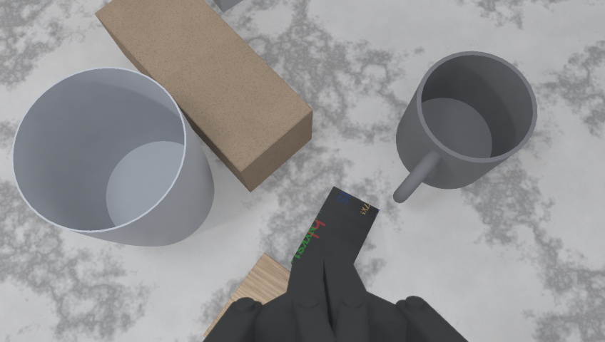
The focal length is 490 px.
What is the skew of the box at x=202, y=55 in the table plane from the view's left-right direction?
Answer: 47°
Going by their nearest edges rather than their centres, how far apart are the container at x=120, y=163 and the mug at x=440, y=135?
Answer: 131 mm
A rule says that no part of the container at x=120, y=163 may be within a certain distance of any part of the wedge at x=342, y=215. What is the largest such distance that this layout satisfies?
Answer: 73 mm
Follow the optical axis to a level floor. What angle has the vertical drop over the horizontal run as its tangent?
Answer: 75°
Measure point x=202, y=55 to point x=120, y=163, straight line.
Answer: 115 mm
